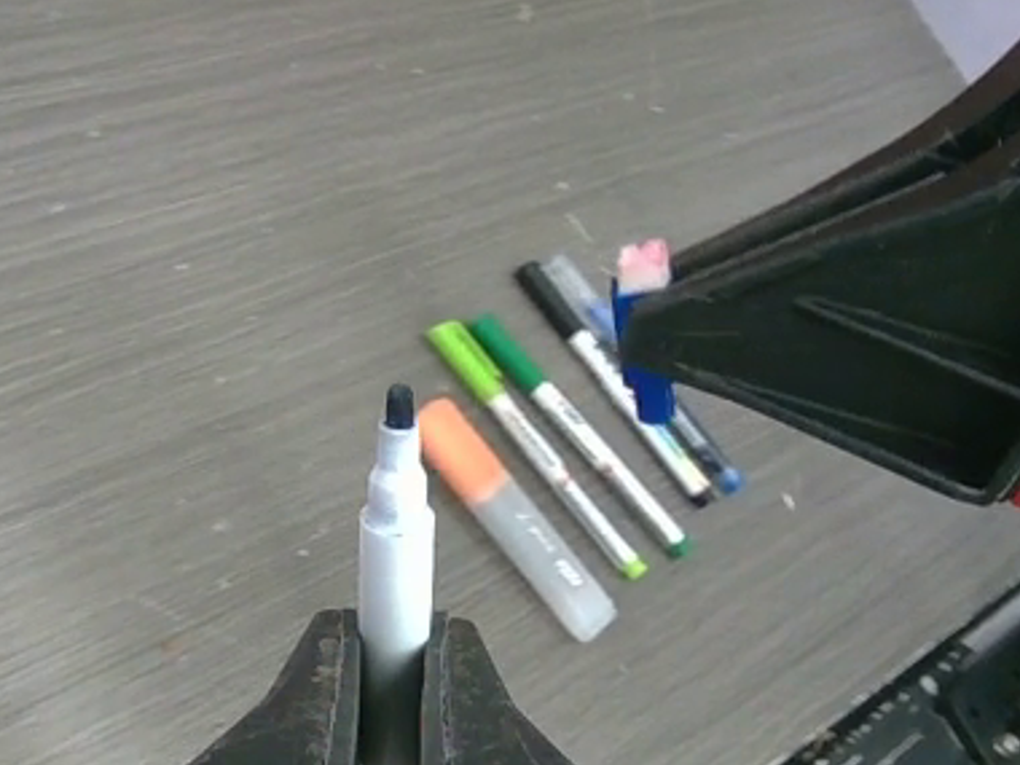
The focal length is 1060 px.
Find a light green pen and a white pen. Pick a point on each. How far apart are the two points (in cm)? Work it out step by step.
Light green pen: pixel (454, 339), depth ≈ 46.3 cm
White pen: pixel (393, 586), depth ≈ 12.4 cm
Difference across the image ≈ 9.0 cm
Depth difference = 46.3 - 12.4 = 33.9 cm
Distance = sqrt(difference across the image^2 + depth difference^2) = sqrt(9.0^2 + 33.9^2) = 35.1 cm
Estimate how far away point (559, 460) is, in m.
0.462
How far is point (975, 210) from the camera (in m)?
0.186
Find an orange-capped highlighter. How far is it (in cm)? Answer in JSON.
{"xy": [454, 446], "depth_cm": 43.4}
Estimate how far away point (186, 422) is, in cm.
41.3
